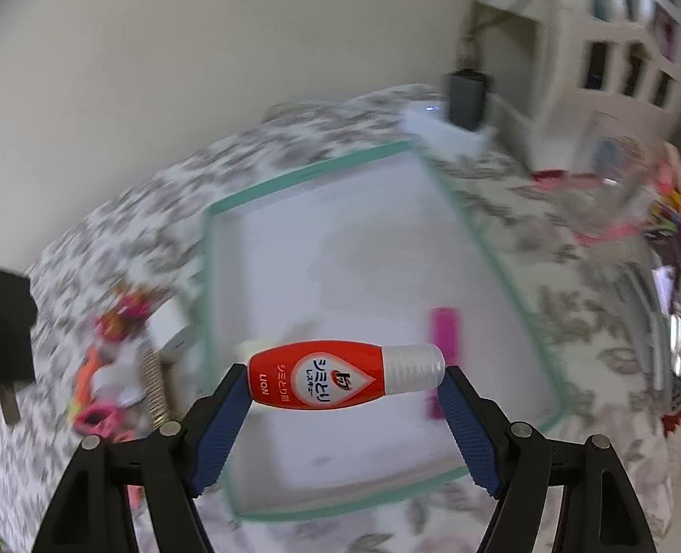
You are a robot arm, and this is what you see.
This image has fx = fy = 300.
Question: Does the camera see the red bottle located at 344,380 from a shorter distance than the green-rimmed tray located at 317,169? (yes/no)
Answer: yes

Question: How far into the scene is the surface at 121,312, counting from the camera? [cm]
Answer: 25.7

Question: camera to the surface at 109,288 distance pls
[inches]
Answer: 12.5

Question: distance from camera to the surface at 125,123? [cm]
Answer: 37.8

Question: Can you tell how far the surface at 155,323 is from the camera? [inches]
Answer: 9.5

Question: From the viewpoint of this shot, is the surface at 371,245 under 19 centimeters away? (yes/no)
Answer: no

